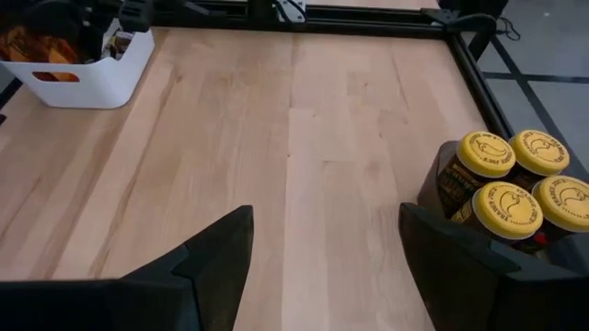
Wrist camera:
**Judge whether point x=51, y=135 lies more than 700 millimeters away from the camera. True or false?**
false

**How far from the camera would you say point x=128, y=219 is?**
34.0 centimeters

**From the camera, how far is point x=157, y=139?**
41.0 centimeters

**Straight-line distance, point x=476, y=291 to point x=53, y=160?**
47.5 centimeters

